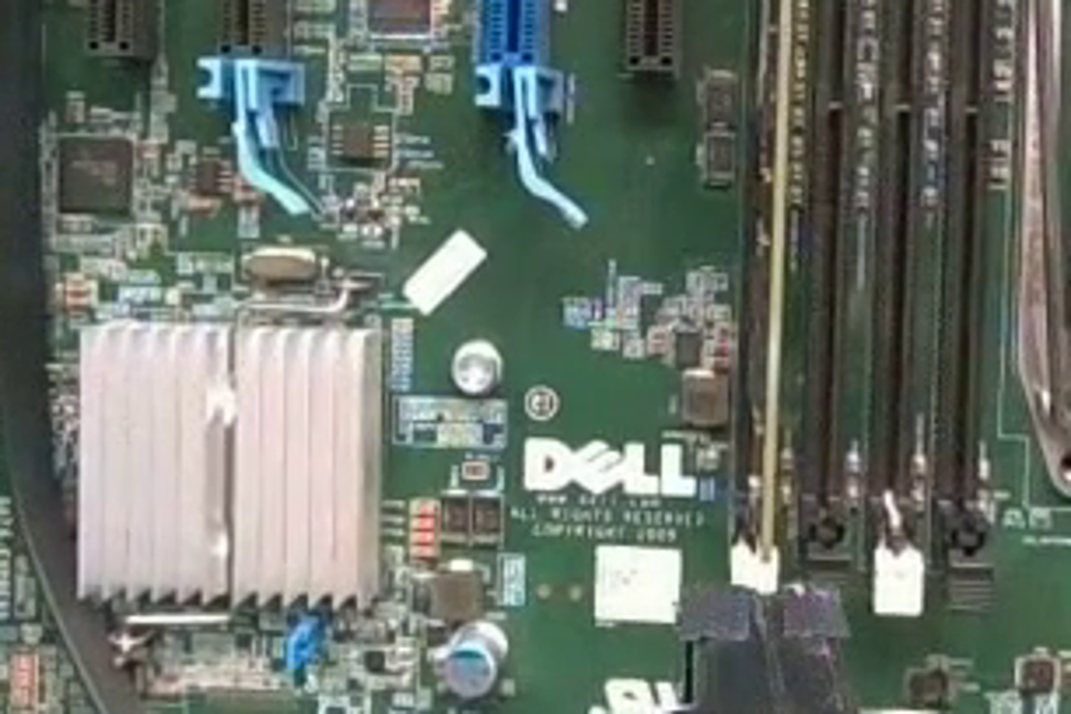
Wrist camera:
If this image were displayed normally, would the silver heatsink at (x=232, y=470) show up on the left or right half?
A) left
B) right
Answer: A)
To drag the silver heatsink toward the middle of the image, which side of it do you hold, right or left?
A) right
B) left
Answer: A)
